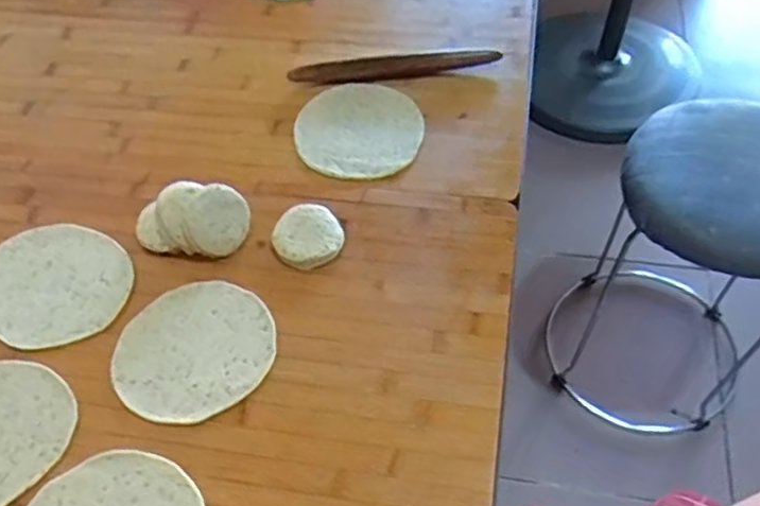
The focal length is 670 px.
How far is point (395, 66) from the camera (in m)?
0.709
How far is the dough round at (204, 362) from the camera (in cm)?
55.8
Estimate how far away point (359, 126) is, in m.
0.675
